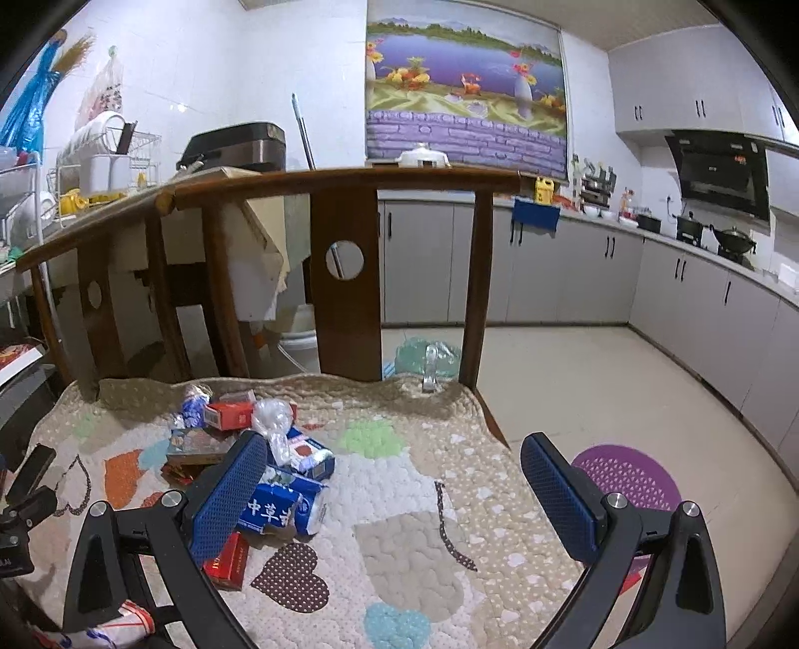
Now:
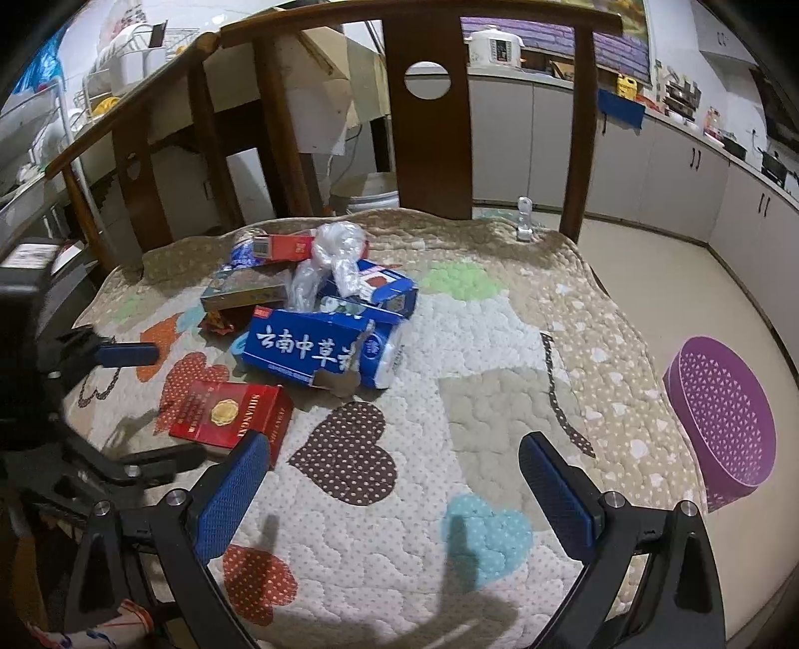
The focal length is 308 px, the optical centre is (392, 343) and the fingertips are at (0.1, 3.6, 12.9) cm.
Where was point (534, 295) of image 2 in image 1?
[431, 448]
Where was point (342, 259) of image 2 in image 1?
[275, 433]
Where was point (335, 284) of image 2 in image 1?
[271, 453]
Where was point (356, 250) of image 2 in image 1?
[286, 423]
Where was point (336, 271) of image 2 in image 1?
[271, 443]
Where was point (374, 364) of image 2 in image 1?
[306, 518]
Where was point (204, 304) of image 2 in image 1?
[168, 458]
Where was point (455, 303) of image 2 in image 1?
[366, 461]
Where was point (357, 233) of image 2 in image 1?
[286, 410]
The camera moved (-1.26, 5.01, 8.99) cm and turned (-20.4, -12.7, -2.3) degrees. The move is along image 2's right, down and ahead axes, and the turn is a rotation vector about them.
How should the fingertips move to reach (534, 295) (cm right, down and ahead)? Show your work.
Match in image 1: (431, 448)
Lens distortion: too large to triangulate
Estimated depth ~ 28.6 cm
Right of the camera ~ 14.4 cm
Down from the camera ~ -4.9 cm
Offset = (right, down, depth) - fingertips = (14.4, -4.9, 28.6) - (0.1, 3.6, 12.9) = (14.3, -8.5, 15.7) cm
Would the fingertips close on that exact spot? no
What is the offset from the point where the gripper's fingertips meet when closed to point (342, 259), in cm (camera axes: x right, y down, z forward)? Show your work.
Match in image 1: (275, 433)
Lens distortion: too large to triangulate
Estimated depth ~ 26.4 cm
Right of the camera ~ -4.5 cm
Down from the camera ~ -7.5 cm
Offset = (right, down, depth) - fingertips = (-4.5, -7.5, 26.4) - (0.1, 3.6, 12.9) = (-4.6, -11.1, 13.5) cm
Would the fingertips close on that exact spot? no
